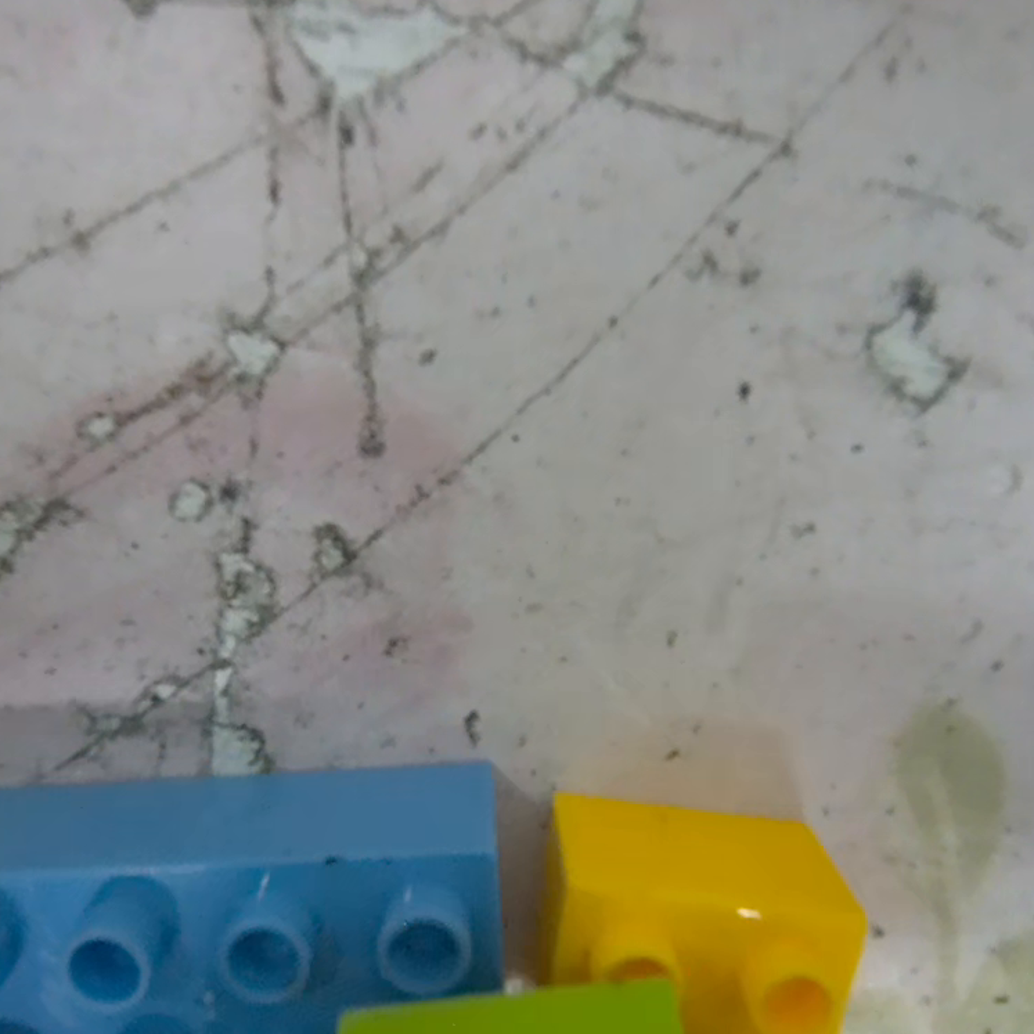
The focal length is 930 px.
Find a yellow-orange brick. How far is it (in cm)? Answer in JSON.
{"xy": [705, 899], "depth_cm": 9.7}
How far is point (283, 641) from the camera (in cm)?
10.9
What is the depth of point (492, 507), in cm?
10.5
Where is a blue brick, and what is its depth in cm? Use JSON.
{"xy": [141, 933], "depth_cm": 9.4}
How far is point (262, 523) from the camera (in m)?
0.11
